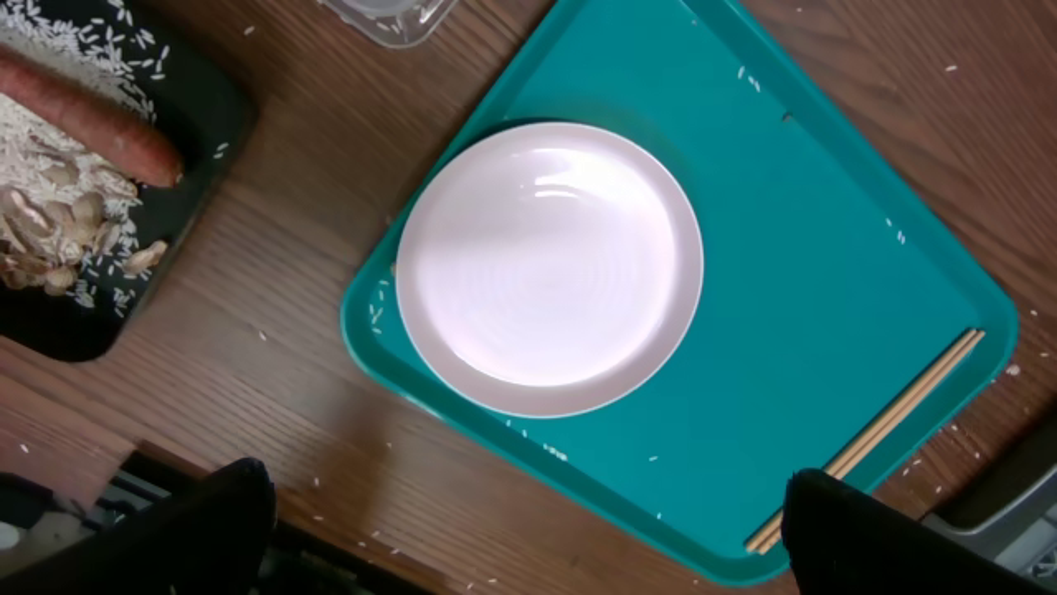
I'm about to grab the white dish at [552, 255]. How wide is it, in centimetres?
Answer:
19.1
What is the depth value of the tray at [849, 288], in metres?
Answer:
0.373
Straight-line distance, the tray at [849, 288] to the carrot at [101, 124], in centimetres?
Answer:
45.3
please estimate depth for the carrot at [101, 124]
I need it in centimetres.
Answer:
25.8
